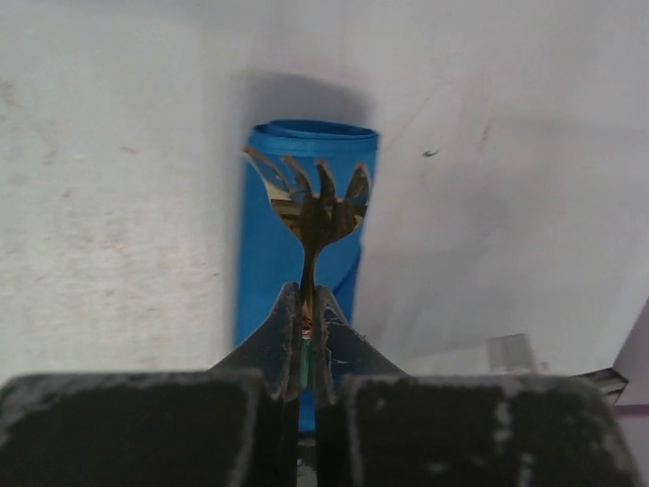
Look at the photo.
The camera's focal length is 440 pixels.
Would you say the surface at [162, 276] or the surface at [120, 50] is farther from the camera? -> the surface at [162, 276]
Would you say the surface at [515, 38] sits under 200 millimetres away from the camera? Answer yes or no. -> no
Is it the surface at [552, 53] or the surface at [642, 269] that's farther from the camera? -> the surface at [642, 269]
